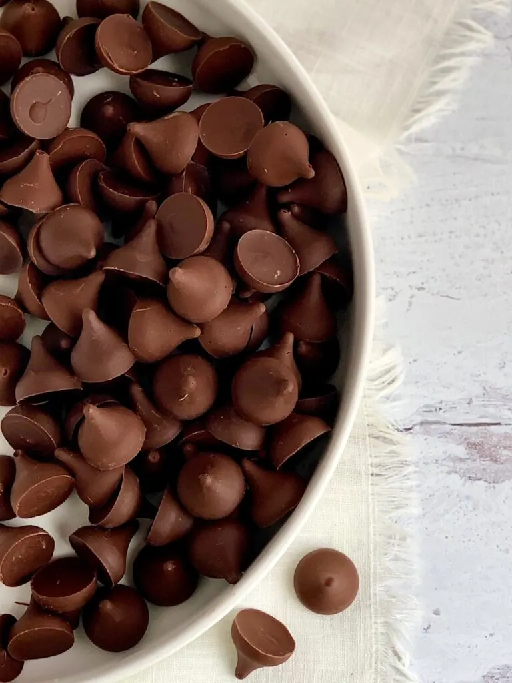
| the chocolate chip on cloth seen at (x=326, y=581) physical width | 2 cm |
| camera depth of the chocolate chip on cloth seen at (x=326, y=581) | 38 cm |
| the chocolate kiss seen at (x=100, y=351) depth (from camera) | 34 cm |
